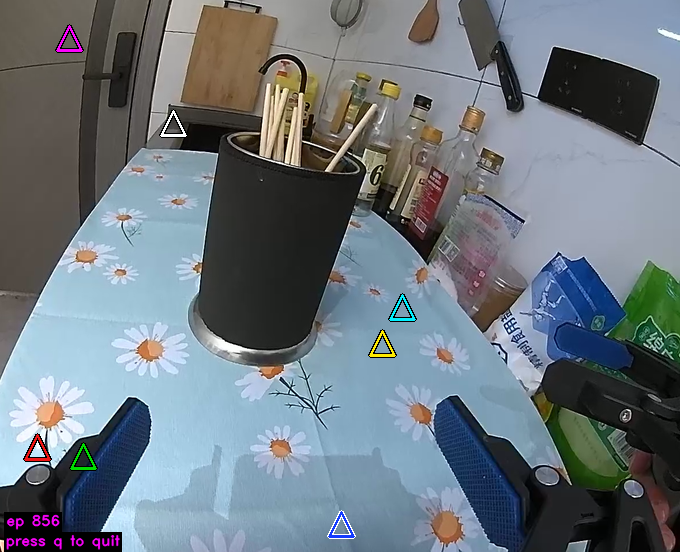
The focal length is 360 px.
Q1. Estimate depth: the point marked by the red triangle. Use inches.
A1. approximately 5.6 in

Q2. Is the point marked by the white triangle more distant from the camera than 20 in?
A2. yes

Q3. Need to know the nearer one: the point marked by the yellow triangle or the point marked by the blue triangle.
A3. the point marked by the blue triangle

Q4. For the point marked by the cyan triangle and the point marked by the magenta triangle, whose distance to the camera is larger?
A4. the point marked by the magenta triangle

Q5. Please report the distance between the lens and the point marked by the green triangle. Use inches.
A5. approximately 2.5 in

